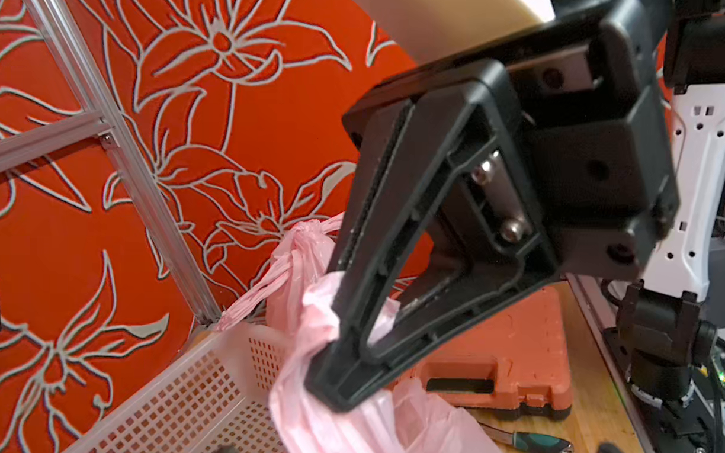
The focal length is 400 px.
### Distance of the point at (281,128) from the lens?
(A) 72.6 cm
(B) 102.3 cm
(A) 72.6 cm

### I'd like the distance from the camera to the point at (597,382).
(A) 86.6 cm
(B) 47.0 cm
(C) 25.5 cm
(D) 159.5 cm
(B) 47.0 cm

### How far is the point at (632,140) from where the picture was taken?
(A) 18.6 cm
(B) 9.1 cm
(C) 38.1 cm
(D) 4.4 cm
(B) 9.1 cm

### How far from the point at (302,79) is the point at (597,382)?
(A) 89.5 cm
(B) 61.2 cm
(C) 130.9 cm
(B) 61.2 cm

